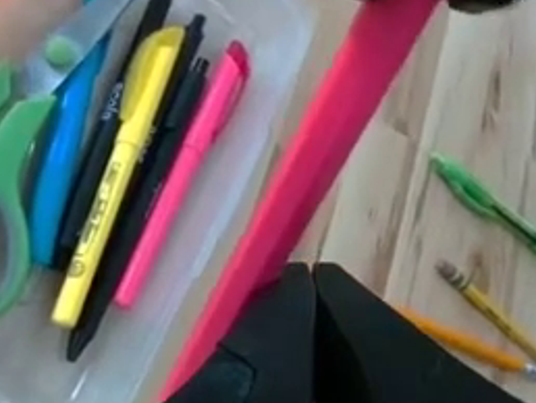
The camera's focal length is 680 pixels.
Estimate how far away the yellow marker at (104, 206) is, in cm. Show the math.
Physical span ≈ 13.3 cm
Endpoints: (64, 327), (164, 30)
Apparent span = √((164 - 64)² + (327 - 30)²) = 313 px
Depth = focal length × physical span / apparent span = 680 × 13.3 / 313 = 28.9 cm
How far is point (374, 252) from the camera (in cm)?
35.6
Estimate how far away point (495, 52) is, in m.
0.449
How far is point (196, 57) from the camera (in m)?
0.317
